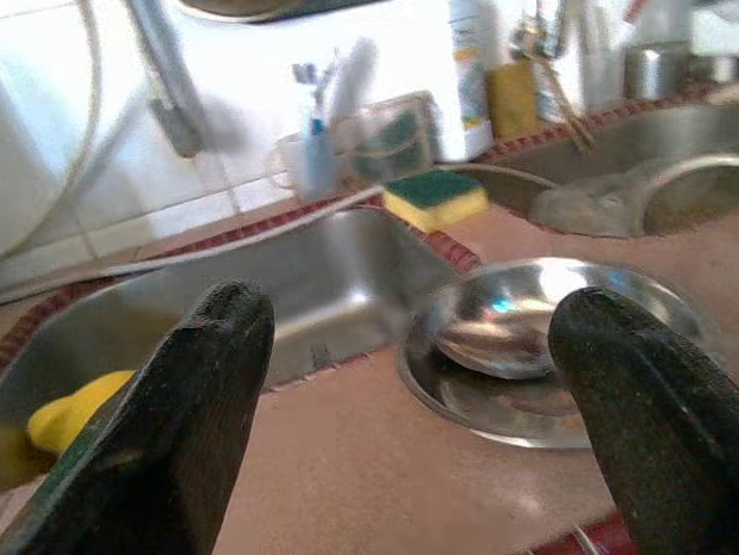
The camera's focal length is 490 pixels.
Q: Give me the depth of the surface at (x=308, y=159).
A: Looks like 580 mm.
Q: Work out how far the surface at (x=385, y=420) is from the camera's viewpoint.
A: It's about 242 mm away.
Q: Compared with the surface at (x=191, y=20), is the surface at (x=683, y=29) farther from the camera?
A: yes
